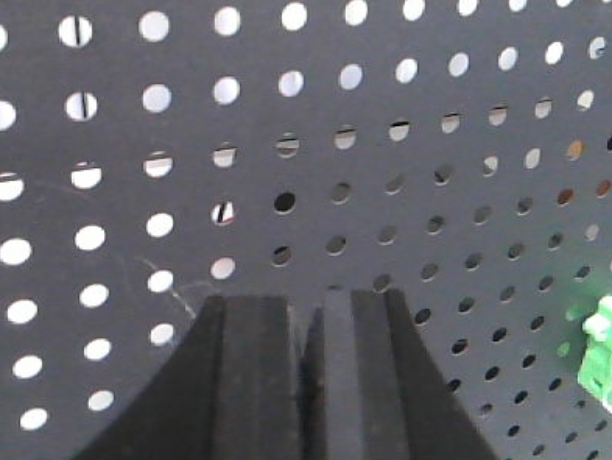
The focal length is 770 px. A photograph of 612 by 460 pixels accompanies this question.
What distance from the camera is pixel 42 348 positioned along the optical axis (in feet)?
0.607

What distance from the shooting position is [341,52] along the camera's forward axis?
0.181 m

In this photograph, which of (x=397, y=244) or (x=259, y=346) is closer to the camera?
(x=259, y=346)

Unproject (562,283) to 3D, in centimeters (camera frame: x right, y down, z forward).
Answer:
(8.3, 1.7, 25.2)

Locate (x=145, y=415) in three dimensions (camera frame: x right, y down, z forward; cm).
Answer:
(-1.6, 1.9, 8.0)

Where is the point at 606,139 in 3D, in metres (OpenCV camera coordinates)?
(0.092, -0.028, 0.234)

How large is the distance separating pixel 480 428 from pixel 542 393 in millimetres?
25

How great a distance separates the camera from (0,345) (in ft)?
0.591

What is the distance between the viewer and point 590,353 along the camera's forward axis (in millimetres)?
273

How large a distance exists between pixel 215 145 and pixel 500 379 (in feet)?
0.460

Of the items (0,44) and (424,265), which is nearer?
(0,44)

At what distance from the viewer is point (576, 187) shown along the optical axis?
23.5cm

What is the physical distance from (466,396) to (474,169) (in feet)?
0.293

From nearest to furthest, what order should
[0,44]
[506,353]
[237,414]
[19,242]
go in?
1. [237,414]
2. [0,44]
3. [19,242]
4. [506,353]

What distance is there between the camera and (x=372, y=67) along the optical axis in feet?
0.611

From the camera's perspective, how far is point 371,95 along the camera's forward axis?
18.9 cm

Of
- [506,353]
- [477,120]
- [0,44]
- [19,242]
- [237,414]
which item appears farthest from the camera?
[506,353]

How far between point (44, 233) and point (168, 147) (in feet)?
0.109

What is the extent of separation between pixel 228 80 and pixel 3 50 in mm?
48

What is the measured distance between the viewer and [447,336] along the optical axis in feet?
0.795

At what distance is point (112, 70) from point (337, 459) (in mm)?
109

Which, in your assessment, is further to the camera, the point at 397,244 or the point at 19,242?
the point at 397,244

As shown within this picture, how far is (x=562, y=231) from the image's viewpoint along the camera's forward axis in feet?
0.788
